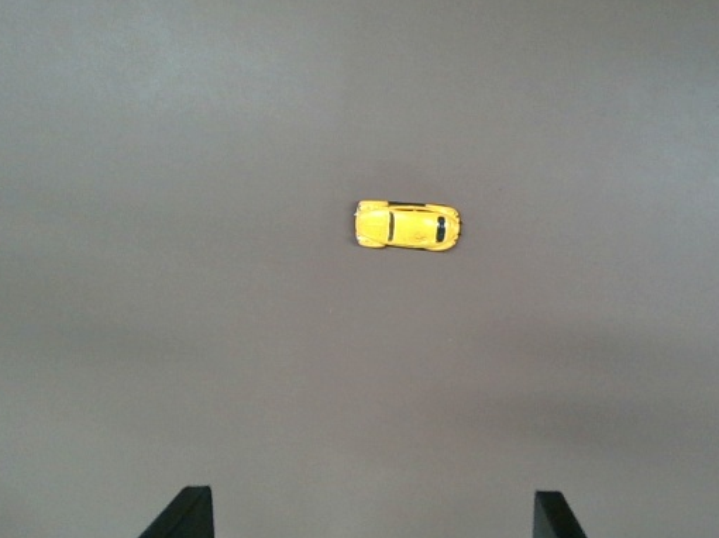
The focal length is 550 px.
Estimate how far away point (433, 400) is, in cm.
61.8
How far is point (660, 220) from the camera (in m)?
0.57
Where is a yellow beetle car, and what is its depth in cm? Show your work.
Location: (386, 223)
Opposite edges: (355, 222), (459, 227)
Size in pixels = sqrt((459 - 355)^2 + (227 - 222)^2) = 104 px
Physical size: about 10.5 cm
Distance from the camera = focal length * physical size / size in pixels = 550 * 10.5 / 104 = 55.5 cm
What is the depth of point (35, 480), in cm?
63.5
